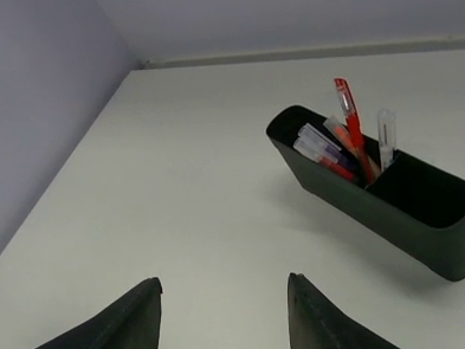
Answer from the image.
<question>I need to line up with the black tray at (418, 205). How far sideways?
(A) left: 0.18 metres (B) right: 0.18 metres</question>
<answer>(B)</answer>
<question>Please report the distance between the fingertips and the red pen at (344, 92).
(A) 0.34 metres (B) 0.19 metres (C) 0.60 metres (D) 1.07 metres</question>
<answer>(A)</answer>
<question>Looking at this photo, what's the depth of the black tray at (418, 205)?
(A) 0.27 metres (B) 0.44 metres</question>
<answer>(B)</answer>
